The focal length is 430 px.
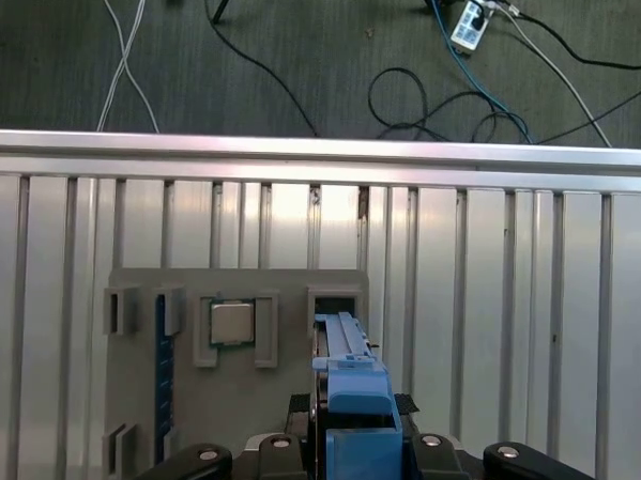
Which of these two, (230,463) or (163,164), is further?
(163,164)

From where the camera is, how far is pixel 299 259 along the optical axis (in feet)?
1.132

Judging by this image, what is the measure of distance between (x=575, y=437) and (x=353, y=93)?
1.051 m

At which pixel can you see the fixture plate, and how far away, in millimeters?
[238, 396], 331 millimeters

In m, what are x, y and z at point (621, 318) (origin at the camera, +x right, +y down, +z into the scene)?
(0.247, 0.064, 0.343)

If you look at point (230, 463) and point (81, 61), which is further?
point (81, 61)

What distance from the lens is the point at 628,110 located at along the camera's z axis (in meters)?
1.214

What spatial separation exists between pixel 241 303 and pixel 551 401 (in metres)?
0.265

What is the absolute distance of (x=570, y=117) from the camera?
3.968ft

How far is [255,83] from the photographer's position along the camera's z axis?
3.983 ft

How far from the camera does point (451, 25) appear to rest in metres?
1.200

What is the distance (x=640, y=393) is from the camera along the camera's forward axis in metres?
0.340

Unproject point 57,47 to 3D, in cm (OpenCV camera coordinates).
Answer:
(-76.1, -55.7, 122.9)

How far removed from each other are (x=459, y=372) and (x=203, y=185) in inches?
10.19

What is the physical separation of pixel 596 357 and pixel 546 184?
5.81 inches

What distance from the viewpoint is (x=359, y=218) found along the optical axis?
1.153 feet

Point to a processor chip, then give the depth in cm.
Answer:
[229,323], 32.5 cm

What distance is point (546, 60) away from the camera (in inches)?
47.79

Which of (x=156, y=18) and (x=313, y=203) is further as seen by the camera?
(x=156, y=18)
